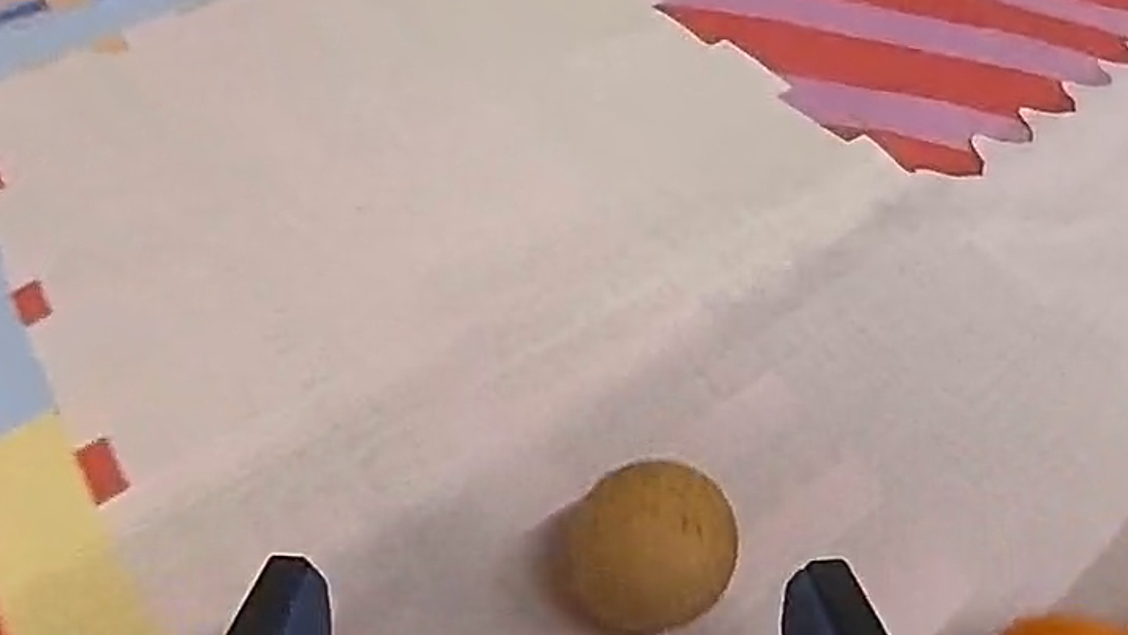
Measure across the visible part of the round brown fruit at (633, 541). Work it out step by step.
Real span ≈ 2.5 cm
Opposite edges: (590, 488), (696, 620)
Span in pixels = √((696 − 590)² + (620 − 488)²) = 169 px
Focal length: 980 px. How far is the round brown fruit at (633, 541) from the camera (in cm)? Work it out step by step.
Distance = focal length × real span / span in pixels = 980 × 2.5 / 169 = 14.5 cm
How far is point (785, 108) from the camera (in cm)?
23.9
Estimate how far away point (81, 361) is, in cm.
17.6
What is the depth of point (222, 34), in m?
0.25
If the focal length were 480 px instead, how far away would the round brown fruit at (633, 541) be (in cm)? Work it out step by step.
Distance = focal length × real span / span in pixels = 480 × 2.5 / 169 = 7.1 cm
